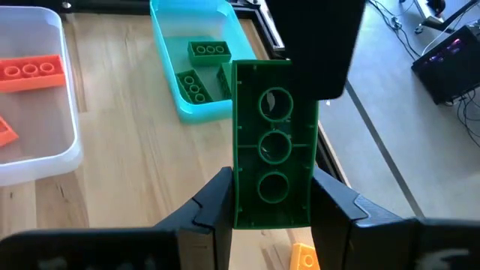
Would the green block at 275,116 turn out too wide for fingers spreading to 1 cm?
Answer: Yes.
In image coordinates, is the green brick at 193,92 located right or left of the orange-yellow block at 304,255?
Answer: Left.
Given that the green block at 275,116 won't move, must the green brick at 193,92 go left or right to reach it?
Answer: Right.
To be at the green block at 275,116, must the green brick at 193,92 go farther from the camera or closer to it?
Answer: Closer.
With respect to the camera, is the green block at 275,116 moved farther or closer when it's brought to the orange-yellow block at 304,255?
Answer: Farther.
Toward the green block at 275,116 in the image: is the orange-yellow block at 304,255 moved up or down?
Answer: Up.
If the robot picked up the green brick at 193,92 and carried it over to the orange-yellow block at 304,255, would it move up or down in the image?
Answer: Down.
